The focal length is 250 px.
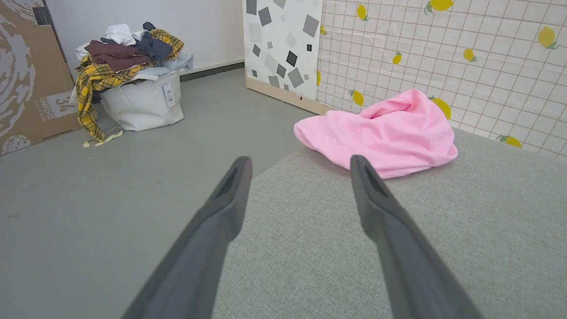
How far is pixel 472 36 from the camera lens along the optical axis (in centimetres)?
76.1

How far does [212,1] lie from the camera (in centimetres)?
161.6

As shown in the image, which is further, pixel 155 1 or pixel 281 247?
pixel 155 1

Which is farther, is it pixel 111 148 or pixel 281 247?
pixel 111 148

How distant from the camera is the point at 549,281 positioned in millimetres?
221

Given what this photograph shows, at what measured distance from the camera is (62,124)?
1165mm

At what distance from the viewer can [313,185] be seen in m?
0.35

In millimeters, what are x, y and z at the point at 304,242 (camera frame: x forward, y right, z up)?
(277, 22, -89)

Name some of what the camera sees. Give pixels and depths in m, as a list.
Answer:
- garment [379, 134]: 0.356 m

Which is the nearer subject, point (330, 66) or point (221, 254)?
point (221, 254)

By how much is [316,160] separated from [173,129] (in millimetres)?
1055

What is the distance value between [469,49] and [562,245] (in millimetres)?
771

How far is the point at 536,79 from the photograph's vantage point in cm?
70.1

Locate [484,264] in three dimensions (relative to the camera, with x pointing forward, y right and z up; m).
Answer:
(0.241, 0.197, -0.103)

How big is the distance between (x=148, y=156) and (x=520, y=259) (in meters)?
1.16

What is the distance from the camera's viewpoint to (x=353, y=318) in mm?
216

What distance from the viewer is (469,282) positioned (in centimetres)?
22.8

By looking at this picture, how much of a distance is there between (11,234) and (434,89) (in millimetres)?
1475
